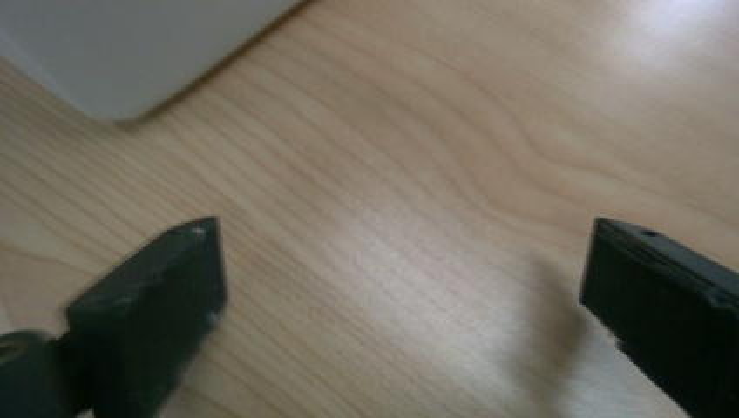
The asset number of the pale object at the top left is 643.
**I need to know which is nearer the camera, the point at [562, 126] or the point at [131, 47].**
The point at [131, 47]

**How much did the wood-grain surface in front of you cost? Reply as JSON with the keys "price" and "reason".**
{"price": null, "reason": "The cost can't be told from a photo."}

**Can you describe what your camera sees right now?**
I see a light wood-grain surface, with two dark gripper fingers reaching in from the lower left and lower right. Part of a pale grey or white object with a rounded corner is at the top left. The space between my fingers looks empty.

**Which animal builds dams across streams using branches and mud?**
The beaver

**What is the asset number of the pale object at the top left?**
643

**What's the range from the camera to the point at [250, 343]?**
95mm

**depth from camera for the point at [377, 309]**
100mm

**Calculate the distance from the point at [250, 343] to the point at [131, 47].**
87mm

